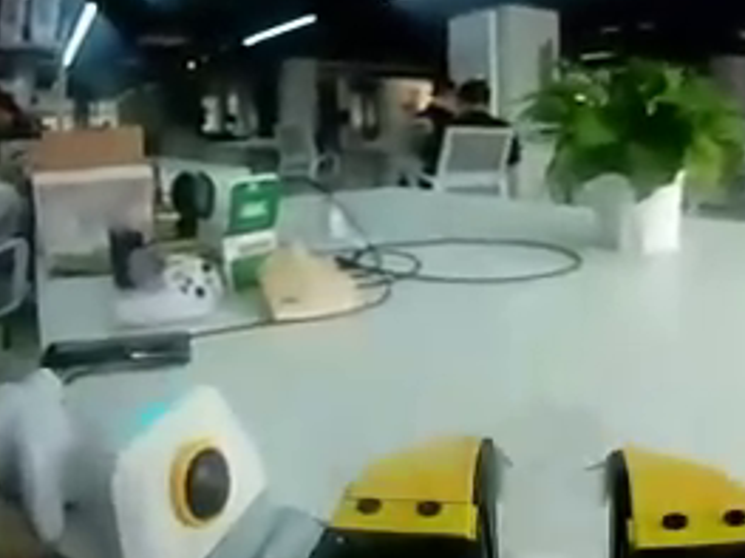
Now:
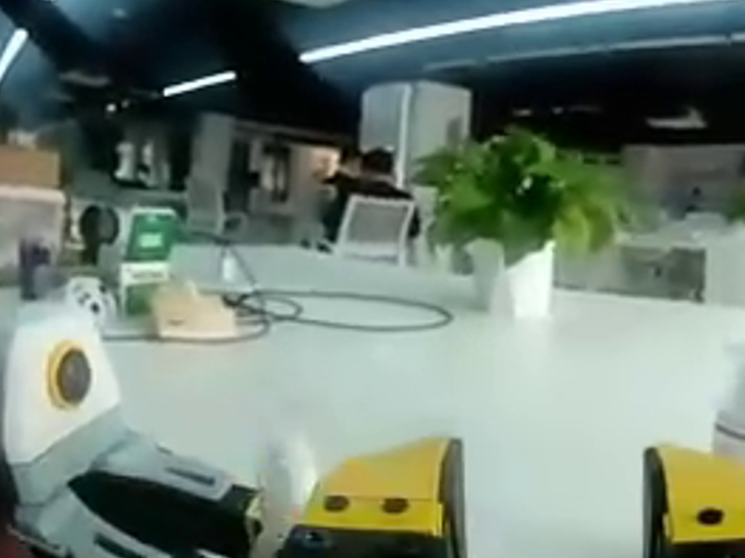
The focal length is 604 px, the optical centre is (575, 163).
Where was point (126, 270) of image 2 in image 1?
[229, 244]
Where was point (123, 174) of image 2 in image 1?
[210, 127]
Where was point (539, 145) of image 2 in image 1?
[666, 74]
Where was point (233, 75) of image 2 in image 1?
[314, 17]
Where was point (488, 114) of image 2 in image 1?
[577, 34]
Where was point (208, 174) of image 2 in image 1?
[296, 118]
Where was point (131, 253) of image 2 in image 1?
[234, 225]
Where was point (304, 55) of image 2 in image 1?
out of view
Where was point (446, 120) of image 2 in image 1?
[536, 44]
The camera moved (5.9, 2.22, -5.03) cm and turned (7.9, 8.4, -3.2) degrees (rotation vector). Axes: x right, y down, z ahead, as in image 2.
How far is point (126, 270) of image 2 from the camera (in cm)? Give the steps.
In image 1: (229, 244)
Lens distortion: too large to triangulate
Depth ≈ 64.2 cm
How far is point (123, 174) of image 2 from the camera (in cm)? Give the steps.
In image 1: (210, 127)
Lens distortion: too large to triangulate
Depth ≈ 466.9 cm
